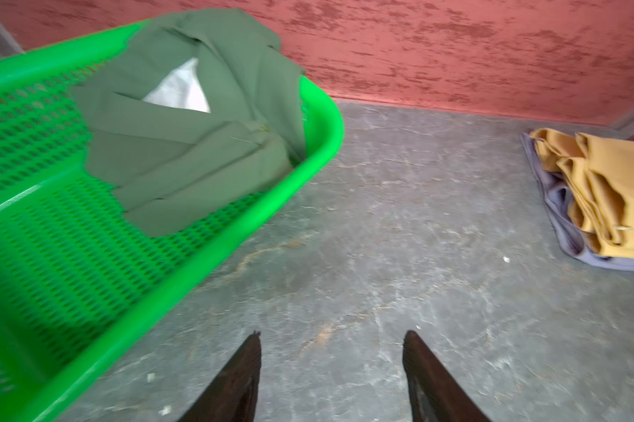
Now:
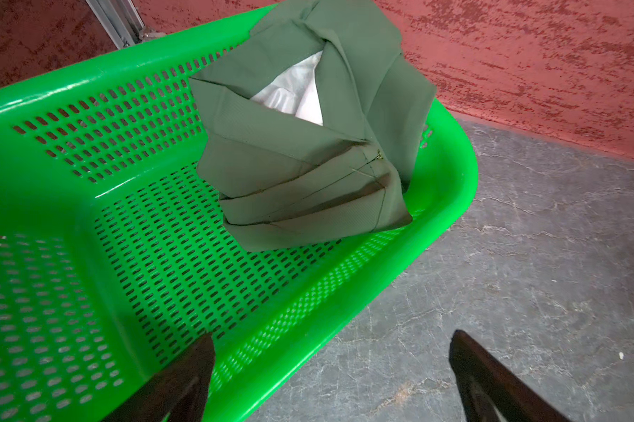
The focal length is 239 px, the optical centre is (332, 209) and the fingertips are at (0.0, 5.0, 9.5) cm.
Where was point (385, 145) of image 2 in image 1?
[275, 124]
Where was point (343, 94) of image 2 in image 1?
[223, 84]
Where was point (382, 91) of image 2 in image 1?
[262, 80]
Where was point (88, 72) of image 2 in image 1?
out of view
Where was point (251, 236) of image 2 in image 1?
[147, 215]
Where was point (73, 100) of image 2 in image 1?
out of view
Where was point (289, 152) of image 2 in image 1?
[177, 138]
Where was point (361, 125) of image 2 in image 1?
[247, 109]
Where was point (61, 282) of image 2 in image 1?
out of view
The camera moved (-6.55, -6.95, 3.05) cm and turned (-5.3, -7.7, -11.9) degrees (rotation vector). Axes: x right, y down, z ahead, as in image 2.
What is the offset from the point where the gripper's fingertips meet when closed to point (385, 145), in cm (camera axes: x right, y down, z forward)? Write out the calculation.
Same point in image 1: (275, 124)
Lens distortion: small
With the camera's turn undone = (275, 124) rotated by (5.3, 7.7, 11.9) degrees = (328, 93)
Disparity in x = 328 - 385 = -57 px
Pixels from centre = 328 - 332 = -4 px
Depth = (focal length × move right - pixels from centre × move ahead) / disparity = (239 × (-6.55) - (-4) × 3.05) / (-57) = (-1565.45 - (-12.2)) / (-57) = -1553.25 / (-57) = 27.2 cm
Right of the camera ≈ 6.1 cm
Down from the camera ≈ -6.8 cm
From the fingertips = (right, down, depth) - fingertips = (6.1, -6.8, 27.2) - (0.0, 5.0, 9.5) = (6.1, -11.8, 17.7) cm
Between the fingers? no
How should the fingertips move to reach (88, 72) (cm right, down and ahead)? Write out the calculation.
Same point in image 1: out of view, so can't triangulate
Estimated depth ≈ 18.5 cm
Right of the camera ≈ -19.0 cm
Down from the camera ≈ -10.0 cm
From the fingertips = (right, down, depth) - fingertips = (-19.0, -10.0, 18.5) - (0.0, 5.0, 9.5) = (-19.0, -15.0, 9.0) cm
Between the fingers? no
